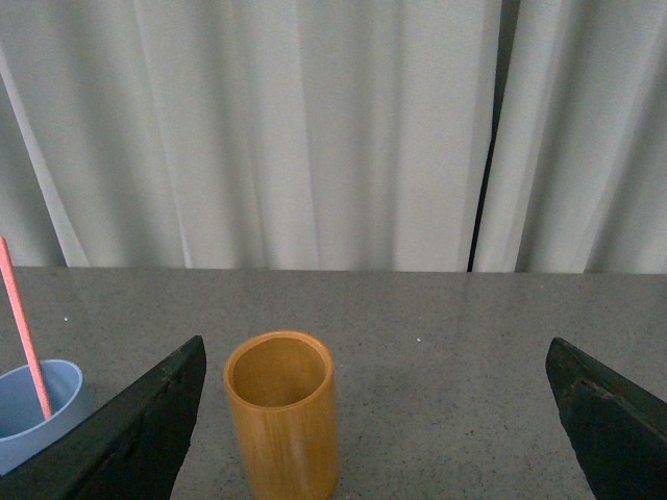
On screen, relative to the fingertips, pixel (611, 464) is lower.
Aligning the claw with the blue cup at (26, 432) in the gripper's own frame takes 22.0 centimetres to the left and 17.8 centimetres down.
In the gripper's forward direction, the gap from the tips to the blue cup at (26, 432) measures 10.7 centimetres.
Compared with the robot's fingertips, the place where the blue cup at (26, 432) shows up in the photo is lower.
